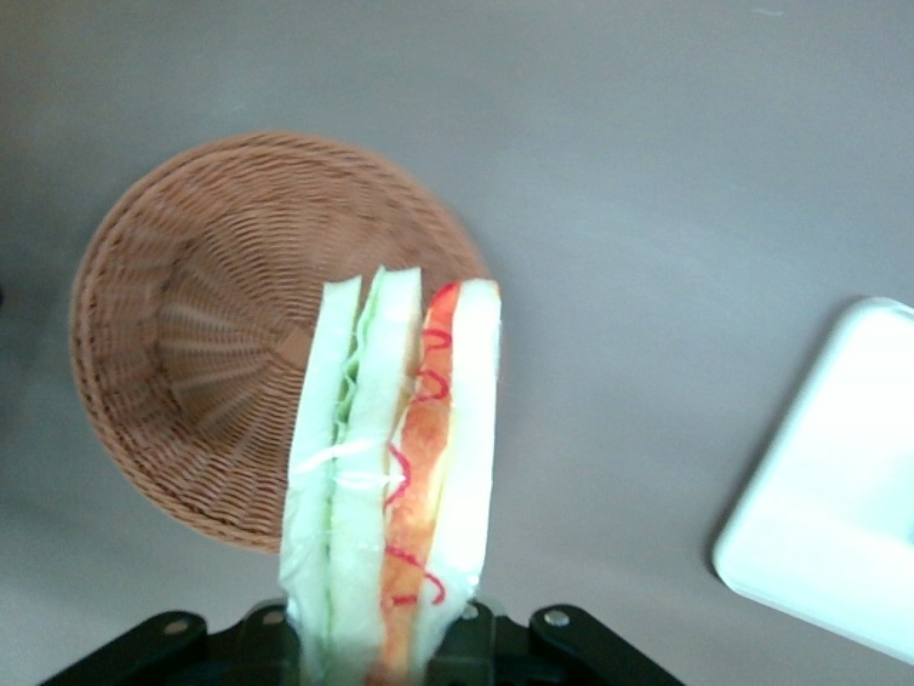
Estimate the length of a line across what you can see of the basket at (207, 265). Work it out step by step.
Physical size: about 27.7 cm
Opposite edges: (124, 471), (364, 153)
Apparent size = sqrt((364 - 124)^2 + (471 - 153)^2) = 398 px
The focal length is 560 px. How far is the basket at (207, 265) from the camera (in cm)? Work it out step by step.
Depth = focal length * physical size / apparent size = 560 * 27.7 / 398 = 39.0 cm
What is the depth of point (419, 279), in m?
0.137
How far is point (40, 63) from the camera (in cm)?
39.0
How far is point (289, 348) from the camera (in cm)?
41.9
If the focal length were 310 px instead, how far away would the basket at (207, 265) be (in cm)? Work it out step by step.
Depth = focal length * physical size / apparent size = 310 * 27.7 / 398 = 21.6 cm
